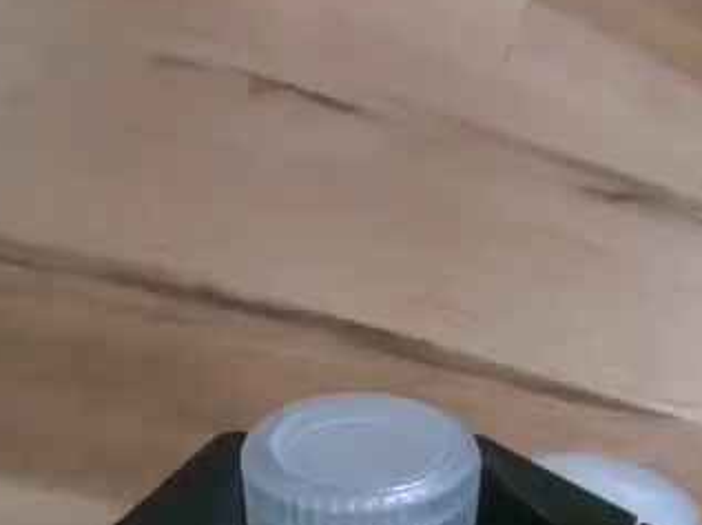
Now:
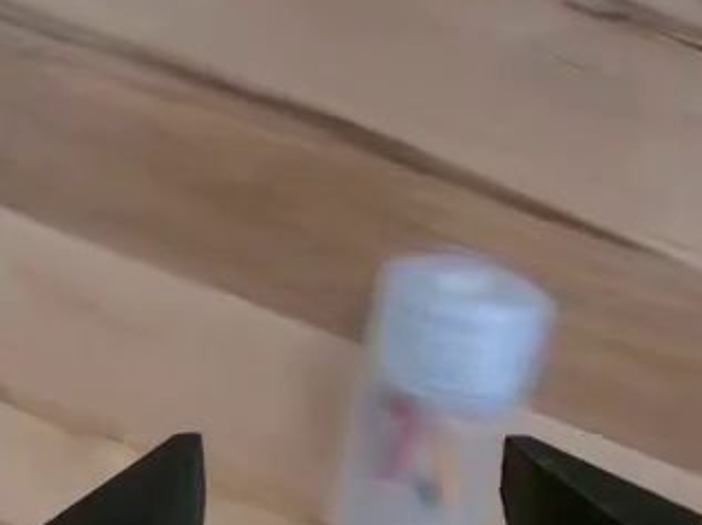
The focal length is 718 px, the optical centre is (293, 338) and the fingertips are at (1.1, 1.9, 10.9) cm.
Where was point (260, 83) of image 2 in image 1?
[260, 298]
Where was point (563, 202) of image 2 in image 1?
[582, 380]
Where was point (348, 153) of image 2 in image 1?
[368, 359]
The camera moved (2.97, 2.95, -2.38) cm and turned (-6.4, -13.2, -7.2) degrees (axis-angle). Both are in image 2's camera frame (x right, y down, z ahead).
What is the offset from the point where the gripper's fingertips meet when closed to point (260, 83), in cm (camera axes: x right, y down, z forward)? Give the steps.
Match in image 1: (260, 298)
Lens distortion: small
With the camera's turn undone = (260, 298) rotated by (6.4, 13.2, 7.2) degrees = (438, 222)
Disparity in x = 438 - 260 = 178 px
Pixels from centre = 438 - 293 = 145 px
Depth = (focal length * move right - pixels from centre * move ahead) / disparity = (718 * 2.97 - 145 * (-2.38)) / 178 = (2132.46 - (-345.1)) / 178 = 2477.56 / 178 = 13.9 cm
Right of the camera = (x - centre x) * depth / focal length = (260 - 293) * 13.9 / 718 = -0.6 cm
Down from the camera = (y - centre y) * depth / focal length = (83 - 338) * 13.9 / 718 = -4.9 cm
From the fingertips = (right, down, depth) - fingertips = (-0.6, -4.9, 13.9) - (1.1, 1.9, 10.9) = (-1.7, -6.8, 3.0) cm
Between the fingers? no
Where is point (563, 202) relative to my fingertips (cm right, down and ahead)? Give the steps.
Match in image 1: (582, 380)
Lens distortion: small
With the camera's turn undone = (582, 380) rotated by (6.4, 13.2, 7.2) degrees = (793, 352)
Disparity in x = 793 - 563 = 230 px
Pixels from centre = 793 - 293 = 500 px
Depth = (focal length * move right - pixels from centre * move ahead) / disparity = (718 * 2.97 - 500 * (-2.38)) / 230 = (2132.46 - (-1190)) / 230 = 3322.46 / 230 = 14.4 cm
Right of the camera = (x - centre x) * depth / focal length = (563 - 293) * 14.4 / 718 = 5.4 cm
Down from the camera = (y - centre y) * depth / focal length = (202 - 338) * 14.4 / 718 = -2.7 cm
From the fingertips = (right, down, depth) - fingertips = (5.4, -2.7, 14.4) - (1.1, 1.9, 10.9) = (4.3, -4.6, 3.5) cm
Between the fingers? no
